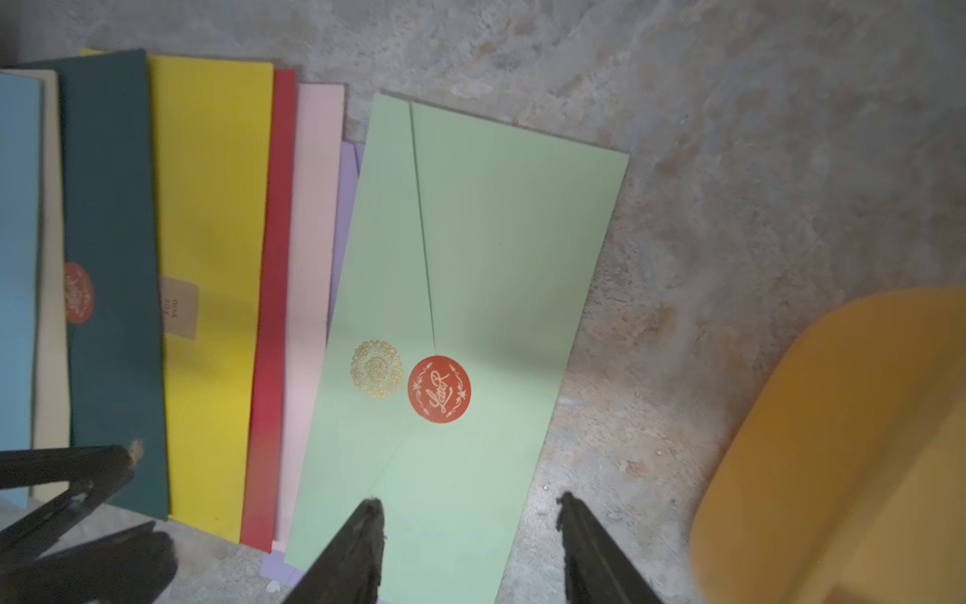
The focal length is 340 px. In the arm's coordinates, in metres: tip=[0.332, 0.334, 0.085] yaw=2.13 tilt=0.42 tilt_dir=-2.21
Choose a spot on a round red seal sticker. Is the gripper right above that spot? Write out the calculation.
Round red seal sticker: at (438, 390)
Where the gripper would land: (494, 422)
Gap right in the image: about -0.027 m
Gap up in the image: about 0.013 m
Image right, in the arm's axes = (cos(yaw), sin(yaw)) = (cos(2.13), sin(2.13)) = (-0.531, 0.848)
Image up, in the arm's axes = (-sin(yaw), cos(yaw)) = (-0.848, -0.531)
Move = gap right * image right + gap up * image up = -0.027 * (-0.531, 0.848) + 0.013 * (-0.848, -0.531) = (0.003, -0.030) m
Target = tip + move = (0.332, 0.334) + (0.003, -0.030) = (0.335, 0.304) m
Length of the move = sqrt(0.003^2 + (-0.030)^2) = 0.030 m
Lined up (within 0.02 m)? 0.030 >= 0.02, so no
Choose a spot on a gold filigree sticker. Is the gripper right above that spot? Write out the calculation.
Gold filigree sticker: at (376, 369)
Where the gripper would land: (494, 422)
Gap right in the image: about -0.058 m
Gap up in the image: about 0.022 m
Image right, in the arm's axes = (cos(yaw), sin(yaw)) = (cos(2.13), sin(2.13)) = (-0.531, 0.848)
Image up, in the arm's axes = (-sin(yaw), cos(yaw)) = (-0.848, -0.531)
Move = gap right * image right + gap up * image up = -0.058 * (-0.531, 0.848) + 0.022 * (-0.848, -0.531) = (0.012, -0.061) m
Target = tip + move = (0.332, 0.334) + (0.012, -0.061) = (0.344, 0.273) m
Length of the move = sqrt(0.012^2 + (-0.061)^2) = 0.062 m
Lined up (within 0.02 m)? 0.062 >= 0.02, so no
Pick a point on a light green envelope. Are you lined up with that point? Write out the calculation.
Light green envelope: at (470, 251)
Where the gripper would land: (494, 422)
Gap right in the image: about -0.011 m
Gap up in the image: about 0.075 m
Image right, in the arm's axes = (cos(yaw), sin(yaw)) = (cos(2.13), sin(2.13)) = (-0.531, 0.848)
Image up, in the arm's axes = (-sin(yaw), cos(yaw)) = (-0.848, -0.531)
Move = gap right * image right + gap up * image up = -0.011 * (-0.531, 0.848) + 0.075 * (-0.848, -0.531) = (-0.058, -0.049) m
Target = tip + move = (0.332, 0.334) + (-0.058, -0.049) = (0.274, 0.285) m
Length of the move = sqrt((-0.058)^2 + (-0.049)^2) = 0.076 m
Lined up (within 0.02 m)? 0.076 >= 0.02, so no
